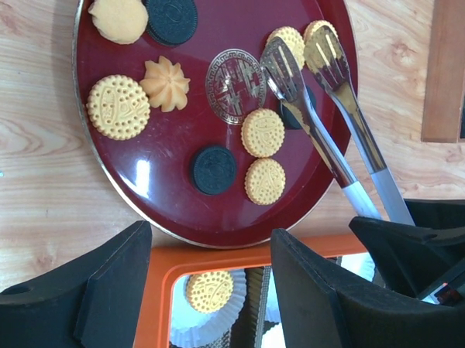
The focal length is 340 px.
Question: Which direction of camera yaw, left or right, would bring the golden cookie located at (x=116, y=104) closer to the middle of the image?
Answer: Left

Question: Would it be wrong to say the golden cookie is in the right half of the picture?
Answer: Yes

